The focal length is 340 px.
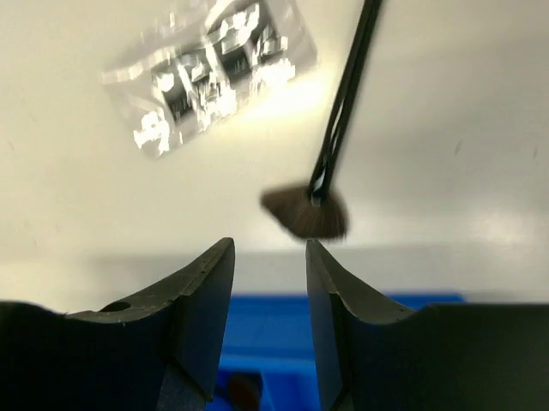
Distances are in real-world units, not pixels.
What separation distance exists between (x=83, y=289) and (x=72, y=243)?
66 mm

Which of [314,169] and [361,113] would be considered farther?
[314,169]

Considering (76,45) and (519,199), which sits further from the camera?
(76,45)

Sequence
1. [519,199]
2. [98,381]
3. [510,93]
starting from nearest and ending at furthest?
[98,381] → [510,93] → [519,199]

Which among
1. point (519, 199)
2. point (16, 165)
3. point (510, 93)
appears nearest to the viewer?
point (510, 93)

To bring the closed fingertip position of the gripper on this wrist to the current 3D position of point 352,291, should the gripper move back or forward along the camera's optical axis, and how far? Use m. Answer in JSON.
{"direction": "back", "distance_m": 0.062}

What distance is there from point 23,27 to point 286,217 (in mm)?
280

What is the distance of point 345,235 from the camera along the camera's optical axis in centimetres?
28.2

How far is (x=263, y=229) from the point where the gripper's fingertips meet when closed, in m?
0.153

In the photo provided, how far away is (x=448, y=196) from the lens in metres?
0.246

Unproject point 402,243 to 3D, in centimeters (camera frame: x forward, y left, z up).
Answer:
(27.0, -9.7, -3.3)

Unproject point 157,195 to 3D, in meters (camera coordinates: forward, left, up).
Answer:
(0.320, 0.119, 0.007)

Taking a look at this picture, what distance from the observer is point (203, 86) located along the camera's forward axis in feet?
0.869

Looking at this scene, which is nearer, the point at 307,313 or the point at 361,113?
the point at 361,113

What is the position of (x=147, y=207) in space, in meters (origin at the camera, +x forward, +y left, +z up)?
(0.329, 0.132, -0.004)

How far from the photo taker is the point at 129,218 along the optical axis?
0.342 m

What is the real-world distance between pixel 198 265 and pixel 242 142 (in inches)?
7.08

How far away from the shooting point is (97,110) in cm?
30.1

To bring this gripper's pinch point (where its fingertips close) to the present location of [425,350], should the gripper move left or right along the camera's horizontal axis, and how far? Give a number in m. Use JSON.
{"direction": "right", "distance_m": 0.020}

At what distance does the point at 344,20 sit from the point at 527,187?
0.553 ft

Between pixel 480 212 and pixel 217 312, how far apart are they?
215 mm

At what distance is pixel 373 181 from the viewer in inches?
10.13

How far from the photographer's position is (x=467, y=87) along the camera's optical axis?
21.6cm

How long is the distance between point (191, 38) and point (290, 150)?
4.42 inches

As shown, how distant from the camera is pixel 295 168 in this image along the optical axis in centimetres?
27.1

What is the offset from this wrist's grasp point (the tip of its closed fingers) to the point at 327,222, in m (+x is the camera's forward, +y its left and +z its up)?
(0.129, -0.043, 0.003)

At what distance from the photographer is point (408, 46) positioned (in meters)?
0.216
